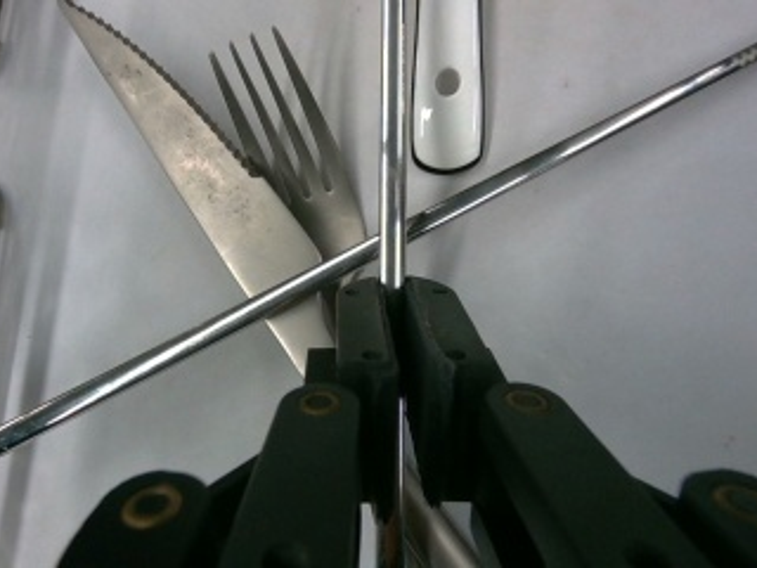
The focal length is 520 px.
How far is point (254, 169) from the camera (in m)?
0.128
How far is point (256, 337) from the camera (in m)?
0.143
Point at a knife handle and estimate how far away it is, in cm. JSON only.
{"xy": [448, 29], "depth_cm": 12.0}
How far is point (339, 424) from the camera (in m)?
0.065
